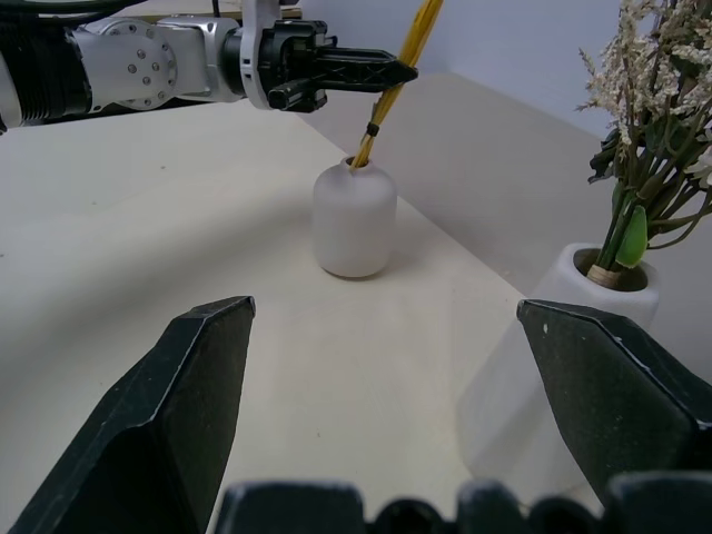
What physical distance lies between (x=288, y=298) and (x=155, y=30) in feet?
0.70

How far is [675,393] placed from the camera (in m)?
0.06

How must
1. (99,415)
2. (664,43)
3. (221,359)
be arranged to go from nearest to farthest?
(99,415), (221,359), (664,43)

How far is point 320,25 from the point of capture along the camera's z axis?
12.27 inches

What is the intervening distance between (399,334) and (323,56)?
211mm

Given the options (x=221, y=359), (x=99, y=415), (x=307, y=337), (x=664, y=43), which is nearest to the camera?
(x=99, y=415)

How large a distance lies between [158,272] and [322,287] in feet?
0.46

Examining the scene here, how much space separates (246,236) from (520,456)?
300mm

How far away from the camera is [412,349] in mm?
328

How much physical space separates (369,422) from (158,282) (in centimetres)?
21.1

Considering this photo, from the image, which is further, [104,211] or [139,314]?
[104,211]

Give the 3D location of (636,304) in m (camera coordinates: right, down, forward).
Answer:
(0.115, 0.015, 0.174)

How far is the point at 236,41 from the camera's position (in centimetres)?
30.7

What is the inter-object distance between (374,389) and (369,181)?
155mm

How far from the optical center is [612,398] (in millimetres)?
72

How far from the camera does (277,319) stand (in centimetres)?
34.2

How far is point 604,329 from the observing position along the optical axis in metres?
0.07

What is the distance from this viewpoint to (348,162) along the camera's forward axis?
0.35 metres

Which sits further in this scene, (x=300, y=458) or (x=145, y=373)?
(x=300, y=458)

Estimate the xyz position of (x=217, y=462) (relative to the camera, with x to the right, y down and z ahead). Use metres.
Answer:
(-0.023, 0.034, 0.076)

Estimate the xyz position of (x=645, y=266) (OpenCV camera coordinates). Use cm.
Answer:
(12.7, 0.0, 18.8)

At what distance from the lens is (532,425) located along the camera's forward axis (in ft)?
0.70

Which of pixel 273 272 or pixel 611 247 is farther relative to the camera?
pixel 273 272
